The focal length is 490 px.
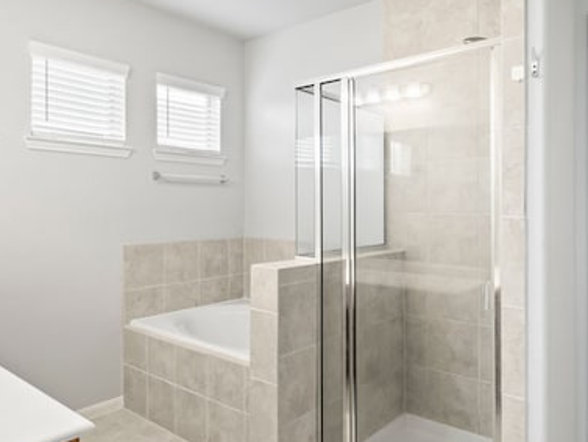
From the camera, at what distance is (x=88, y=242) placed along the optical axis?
3108mm

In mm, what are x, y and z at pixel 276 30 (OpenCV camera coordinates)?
(-127, -1500, 3811)

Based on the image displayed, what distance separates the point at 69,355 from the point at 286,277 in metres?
1.73

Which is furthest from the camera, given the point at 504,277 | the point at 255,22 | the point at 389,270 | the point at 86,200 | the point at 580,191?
the point at 255,22

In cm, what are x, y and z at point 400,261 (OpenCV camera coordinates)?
(48, 18, 216)

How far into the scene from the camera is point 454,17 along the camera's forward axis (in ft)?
8.73

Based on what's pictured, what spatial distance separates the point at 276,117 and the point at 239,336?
1.68 metres

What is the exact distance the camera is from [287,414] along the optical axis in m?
2.10

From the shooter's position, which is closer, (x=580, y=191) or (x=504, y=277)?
(x=504, y=277)

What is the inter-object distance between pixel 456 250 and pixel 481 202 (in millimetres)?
241

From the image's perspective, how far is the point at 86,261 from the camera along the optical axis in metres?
3.10

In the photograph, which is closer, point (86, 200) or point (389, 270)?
point (389, 270)

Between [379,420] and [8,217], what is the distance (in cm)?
223

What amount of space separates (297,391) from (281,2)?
8.22 feet

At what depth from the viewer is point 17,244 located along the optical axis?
2.81 meters

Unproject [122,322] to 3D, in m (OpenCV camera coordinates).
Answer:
(-1.12, 0.66, 3.29)

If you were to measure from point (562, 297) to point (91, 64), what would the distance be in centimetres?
289

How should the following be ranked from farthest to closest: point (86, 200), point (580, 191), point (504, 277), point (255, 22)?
point (255, 22) > point (86, 200) > point (580, 191) > point (504, 277)

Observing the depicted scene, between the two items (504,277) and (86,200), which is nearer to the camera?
(504,277)

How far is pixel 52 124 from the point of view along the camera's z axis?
294cm

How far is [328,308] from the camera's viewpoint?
7.33 feet

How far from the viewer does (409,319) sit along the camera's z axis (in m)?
2.17

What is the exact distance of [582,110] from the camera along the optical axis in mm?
1837
